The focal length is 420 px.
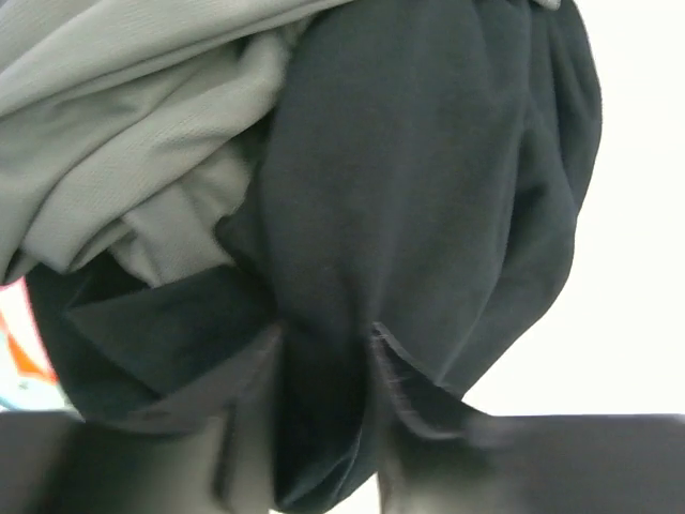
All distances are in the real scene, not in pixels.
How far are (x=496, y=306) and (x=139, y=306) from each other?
14.0 centimetres

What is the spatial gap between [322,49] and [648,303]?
0.33 meters

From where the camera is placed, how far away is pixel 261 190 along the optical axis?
123 mm

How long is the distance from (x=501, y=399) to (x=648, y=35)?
259mm

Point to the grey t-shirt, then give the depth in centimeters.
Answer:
(130,140), 12.2 centimeters

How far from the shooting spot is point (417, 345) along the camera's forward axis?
14.5 centimetres

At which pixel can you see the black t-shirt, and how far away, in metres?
[428,193], 0.143 metres

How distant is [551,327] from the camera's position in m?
0.30

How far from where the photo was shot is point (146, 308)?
0.422ft

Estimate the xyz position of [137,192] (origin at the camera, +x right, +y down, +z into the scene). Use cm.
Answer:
(-6.3, -2.0, 12.4)

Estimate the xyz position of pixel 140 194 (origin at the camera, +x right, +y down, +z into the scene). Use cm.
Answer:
(-6.3, -2.0, 12.5)

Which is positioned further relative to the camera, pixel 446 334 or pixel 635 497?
pixel 446 334

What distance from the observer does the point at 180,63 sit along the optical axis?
0.411ft

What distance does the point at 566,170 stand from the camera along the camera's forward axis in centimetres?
19.2

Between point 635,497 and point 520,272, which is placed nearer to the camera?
point 635,497

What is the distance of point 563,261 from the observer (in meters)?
0.19

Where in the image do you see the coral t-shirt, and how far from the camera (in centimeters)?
[24, 347], 23.9 centimeters

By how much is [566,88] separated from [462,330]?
119mm

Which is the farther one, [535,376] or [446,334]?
[535,376]

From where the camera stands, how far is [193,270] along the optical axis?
13.7 cm
